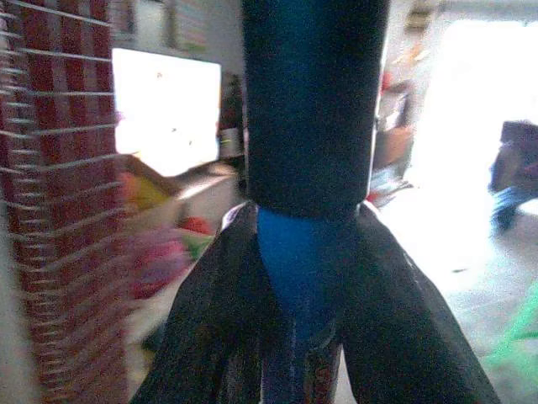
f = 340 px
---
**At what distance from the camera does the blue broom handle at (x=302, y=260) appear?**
6.3 centimetres

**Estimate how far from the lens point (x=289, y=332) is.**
7.2 centimetres

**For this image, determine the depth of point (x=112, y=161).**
57.9 centimetres

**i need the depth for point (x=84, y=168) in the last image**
52.7 centimetres

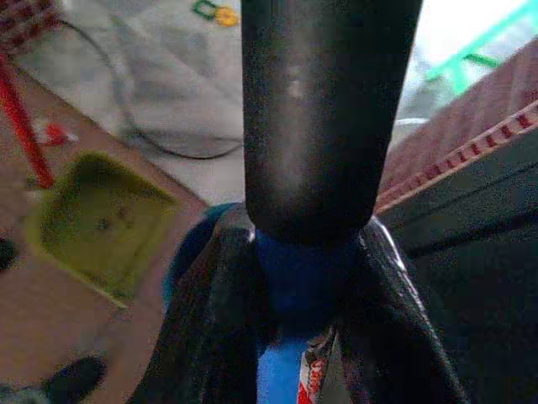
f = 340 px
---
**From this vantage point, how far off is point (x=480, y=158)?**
40.1 centimetres

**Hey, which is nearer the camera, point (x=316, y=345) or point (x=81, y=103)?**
point (x=316, y=345)

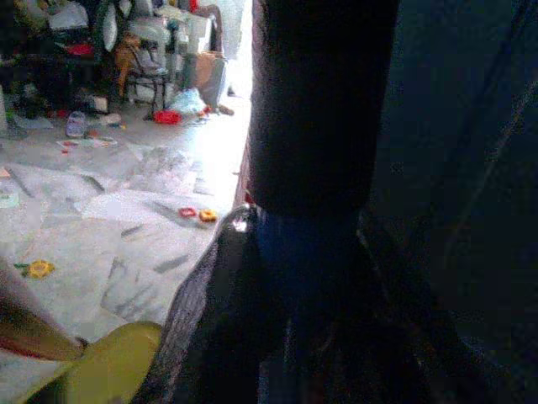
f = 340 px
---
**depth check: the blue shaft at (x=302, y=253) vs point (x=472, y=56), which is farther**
point (x=472, y=56)

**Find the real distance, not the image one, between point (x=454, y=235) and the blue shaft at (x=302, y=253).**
37.2 centimetres

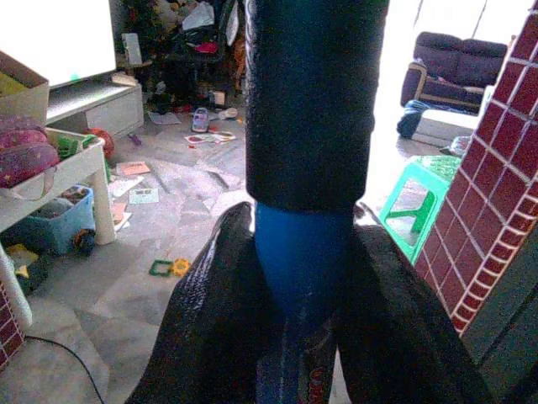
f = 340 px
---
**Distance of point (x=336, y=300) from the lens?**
7.5 centimetres

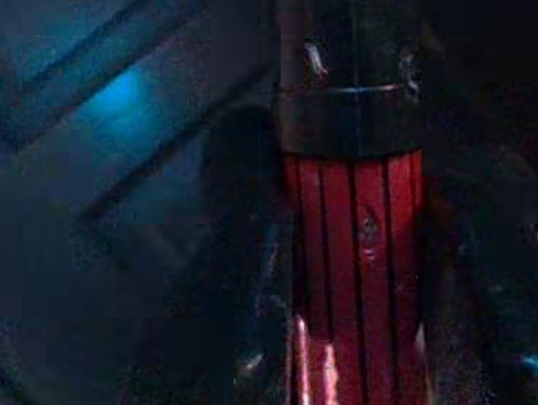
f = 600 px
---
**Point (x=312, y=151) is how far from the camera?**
8.4 centimetres

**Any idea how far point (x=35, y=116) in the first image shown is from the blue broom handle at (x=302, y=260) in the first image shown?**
50.1 centimetres

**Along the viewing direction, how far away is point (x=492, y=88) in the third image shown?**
32.4 centimetres

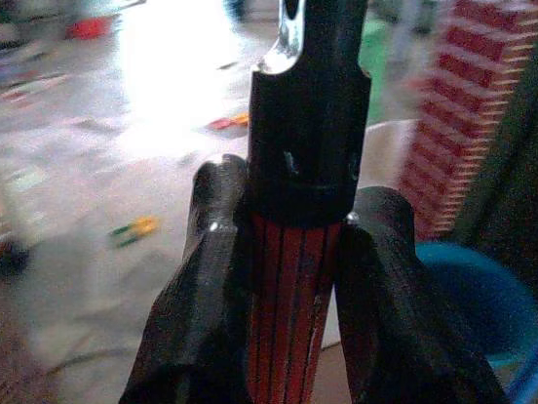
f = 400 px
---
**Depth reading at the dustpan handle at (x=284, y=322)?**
9.2 centimetres

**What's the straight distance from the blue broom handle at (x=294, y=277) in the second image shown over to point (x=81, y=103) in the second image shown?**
98.4 centimetres

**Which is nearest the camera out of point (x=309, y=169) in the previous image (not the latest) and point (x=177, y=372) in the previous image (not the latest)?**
point (x=177, y=372) in the previous image (not the latest)

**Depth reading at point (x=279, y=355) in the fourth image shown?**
7.6 centimetres

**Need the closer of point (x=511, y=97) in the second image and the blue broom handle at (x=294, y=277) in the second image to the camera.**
the blue broom handle at (x=294, y=277) in the second image

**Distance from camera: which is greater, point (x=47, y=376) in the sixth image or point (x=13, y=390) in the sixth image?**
point (x=47, y=376) in the sixth image

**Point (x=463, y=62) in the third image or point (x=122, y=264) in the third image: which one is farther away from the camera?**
point (x=122, y=264) in the third image

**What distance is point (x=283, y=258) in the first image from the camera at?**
6.4 centimetres

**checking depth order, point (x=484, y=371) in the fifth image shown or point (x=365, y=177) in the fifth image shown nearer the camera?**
point (x=484, y=371) in the fifth image shown

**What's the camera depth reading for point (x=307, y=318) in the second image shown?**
7.8 centimetres

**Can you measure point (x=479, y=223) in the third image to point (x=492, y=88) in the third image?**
13.6 centimetres

